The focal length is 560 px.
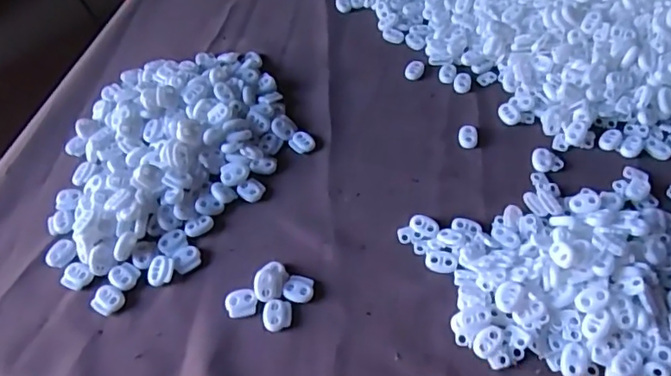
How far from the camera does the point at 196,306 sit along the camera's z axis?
1.310 ft

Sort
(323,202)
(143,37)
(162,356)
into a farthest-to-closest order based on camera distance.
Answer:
(143,37) → (323,202) → (162,356)

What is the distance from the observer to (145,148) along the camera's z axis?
0.469 meters

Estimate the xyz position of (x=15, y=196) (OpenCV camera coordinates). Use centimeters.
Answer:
(-26.4, 0.6, 46.6)

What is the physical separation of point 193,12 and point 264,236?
29.3 cm

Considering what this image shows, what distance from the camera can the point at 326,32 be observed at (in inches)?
21.99

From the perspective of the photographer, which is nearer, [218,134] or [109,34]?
[218,134]

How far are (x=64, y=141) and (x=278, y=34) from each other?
8.89 inches

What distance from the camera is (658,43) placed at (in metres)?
0.466

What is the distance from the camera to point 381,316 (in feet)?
1.259

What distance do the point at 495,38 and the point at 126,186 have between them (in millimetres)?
344

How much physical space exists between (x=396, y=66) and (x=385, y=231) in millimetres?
183

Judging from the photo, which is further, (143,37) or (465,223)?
(143,37)

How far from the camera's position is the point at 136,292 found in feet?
1.340

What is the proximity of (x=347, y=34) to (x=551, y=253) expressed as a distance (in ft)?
0.985

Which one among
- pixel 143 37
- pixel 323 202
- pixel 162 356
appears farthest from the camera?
pixel 143 37

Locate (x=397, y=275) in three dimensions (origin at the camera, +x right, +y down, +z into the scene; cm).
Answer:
(4.5, 6.3, 39.9)

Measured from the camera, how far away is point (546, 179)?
43.5 centimetres

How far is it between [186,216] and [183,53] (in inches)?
7.84

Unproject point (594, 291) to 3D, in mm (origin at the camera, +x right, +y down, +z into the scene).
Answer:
(167, 67, 357)

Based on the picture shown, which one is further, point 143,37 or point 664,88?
point 143,37

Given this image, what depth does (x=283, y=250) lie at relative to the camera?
1.378 ft

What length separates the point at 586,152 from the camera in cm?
45.0
